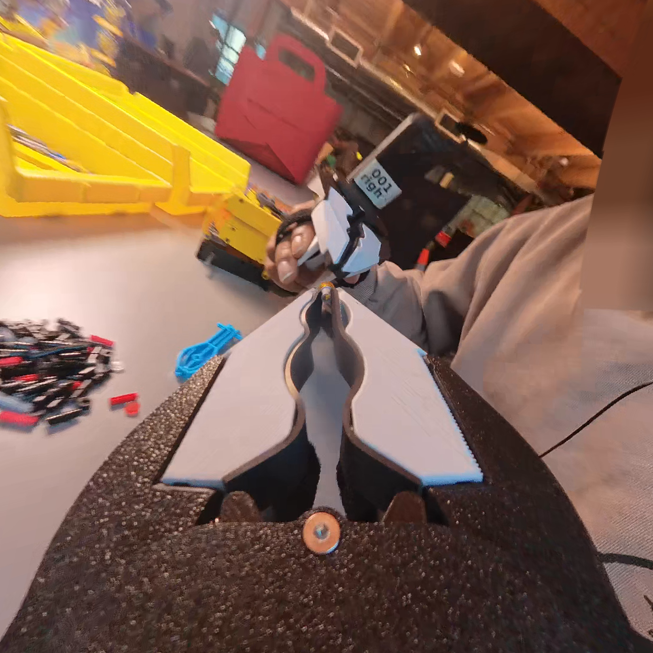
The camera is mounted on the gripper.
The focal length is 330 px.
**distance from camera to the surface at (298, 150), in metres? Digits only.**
1.017

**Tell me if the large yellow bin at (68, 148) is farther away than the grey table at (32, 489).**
yes

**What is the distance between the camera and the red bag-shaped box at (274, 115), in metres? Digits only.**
0.975

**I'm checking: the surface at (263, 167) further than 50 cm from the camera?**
yes

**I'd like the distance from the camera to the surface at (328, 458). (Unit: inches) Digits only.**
10.5

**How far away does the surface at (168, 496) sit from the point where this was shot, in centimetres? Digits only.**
6.1

